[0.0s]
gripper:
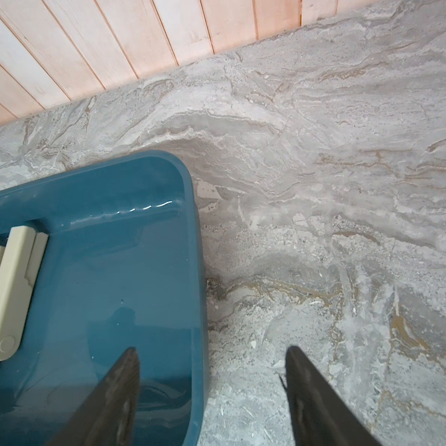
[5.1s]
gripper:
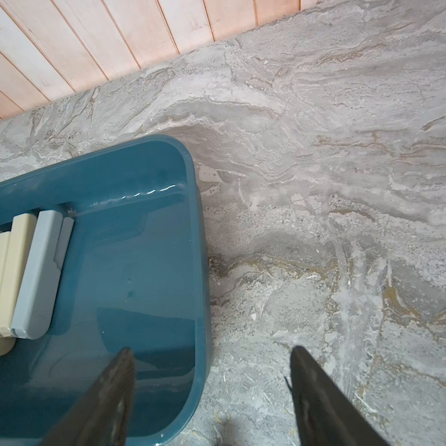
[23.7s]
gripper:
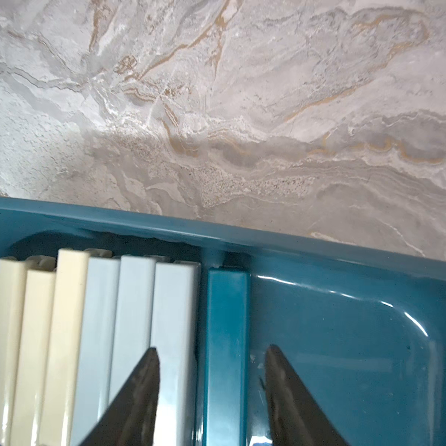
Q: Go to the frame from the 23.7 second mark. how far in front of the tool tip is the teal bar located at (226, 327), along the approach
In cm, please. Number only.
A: 4.8
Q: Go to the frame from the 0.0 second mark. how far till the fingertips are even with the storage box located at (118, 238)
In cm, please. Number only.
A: 20.1
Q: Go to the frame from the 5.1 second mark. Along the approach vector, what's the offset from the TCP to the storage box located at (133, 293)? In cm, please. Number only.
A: 15.7
